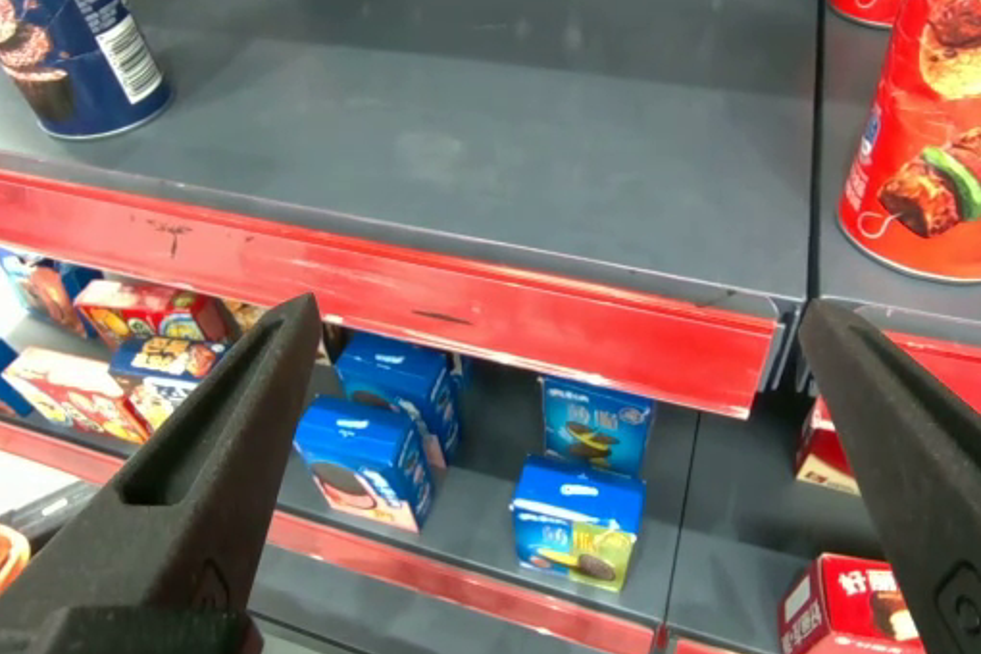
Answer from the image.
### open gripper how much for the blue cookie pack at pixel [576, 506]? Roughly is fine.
10 cm

